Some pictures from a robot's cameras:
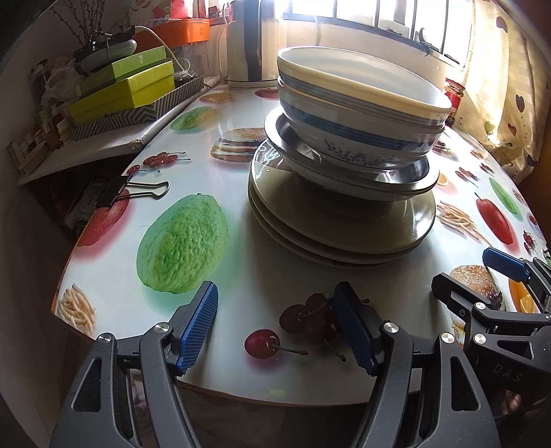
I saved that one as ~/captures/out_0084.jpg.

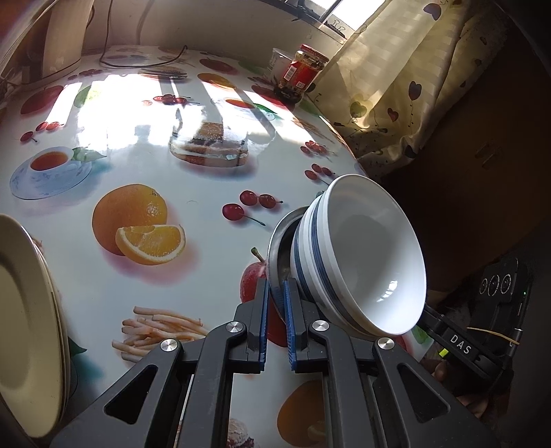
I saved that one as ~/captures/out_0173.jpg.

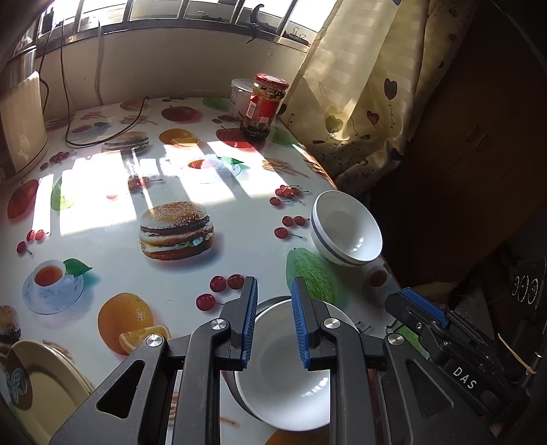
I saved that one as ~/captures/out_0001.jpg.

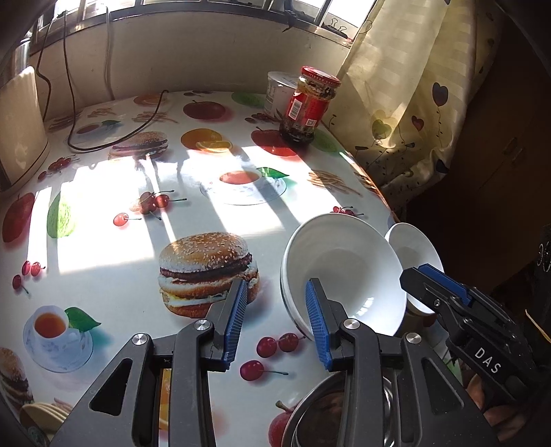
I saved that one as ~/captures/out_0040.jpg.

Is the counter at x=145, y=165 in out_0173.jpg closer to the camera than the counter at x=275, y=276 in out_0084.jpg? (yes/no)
no

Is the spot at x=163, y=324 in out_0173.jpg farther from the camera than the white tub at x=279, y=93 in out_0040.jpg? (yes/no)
no

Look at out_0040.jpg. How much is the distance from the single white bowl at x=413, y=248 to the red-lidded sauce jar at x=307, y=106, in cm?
25.1cm

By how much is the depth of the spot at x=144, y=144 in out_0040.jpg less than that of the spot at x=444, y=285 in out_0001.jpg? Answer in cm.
47.4cm

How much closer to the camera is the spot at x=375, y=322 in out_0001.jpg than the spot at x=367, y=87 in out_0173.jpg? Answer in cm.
18.7cm

